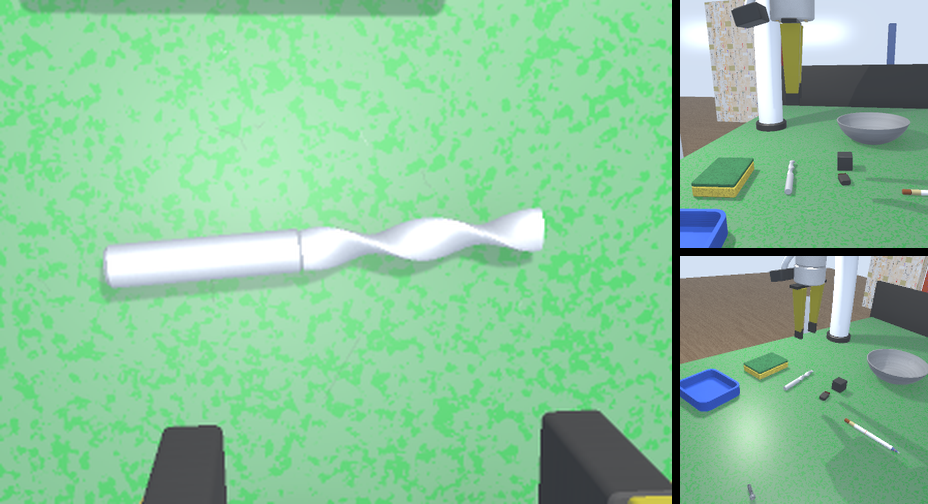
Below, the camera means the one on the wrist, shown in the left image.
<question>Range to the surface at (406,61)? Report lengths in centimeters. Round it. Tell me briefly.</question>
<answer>The range from the camera to the surface at (406,61) is 25 centimeters.</answer>
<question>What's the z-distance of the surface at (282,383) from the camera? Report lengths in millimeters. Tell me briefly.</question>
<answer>From the lens, the surface at (282,383) is about 265 millimeters away.</answer>
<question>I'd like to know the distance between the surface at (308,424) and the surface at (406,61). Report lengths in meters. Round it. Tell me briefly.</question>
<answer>The straight-line distance between the surface at (308,424) and the surface at (406,61) is 0.11 meters.</answer>
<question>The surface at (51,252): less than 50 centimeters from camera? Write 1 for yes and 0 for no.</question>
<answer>1</answer>
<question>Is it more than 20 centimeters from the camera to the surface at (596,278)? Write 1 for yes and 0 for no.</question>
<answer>1</answer>
